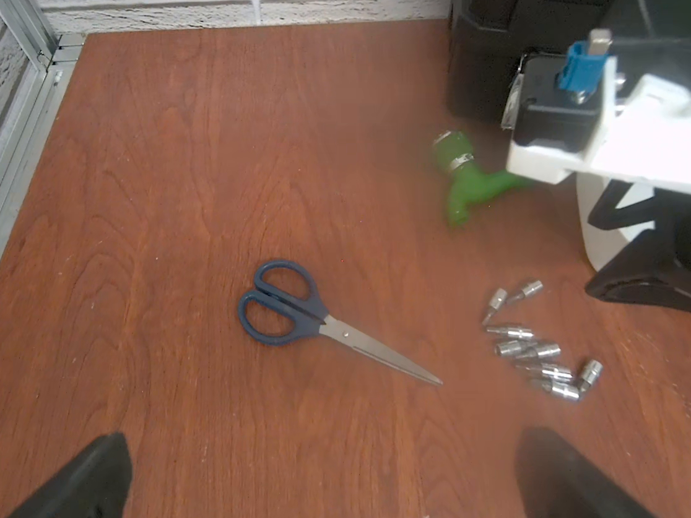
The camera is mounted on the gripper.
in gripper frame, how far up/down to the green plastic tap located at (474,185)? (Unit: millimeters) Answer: 69 millimeters down
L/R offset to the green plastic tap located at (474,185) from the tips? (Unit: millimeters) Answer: 135 millimeters to the right
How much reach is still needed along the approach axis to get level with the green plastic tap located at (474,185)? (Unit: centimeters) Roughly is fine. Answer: Around 29 centimeters
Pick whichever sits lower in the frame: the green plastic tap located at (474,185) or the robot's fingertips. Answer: The robot's fingertips
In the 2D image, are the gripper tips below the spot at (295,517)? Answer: No
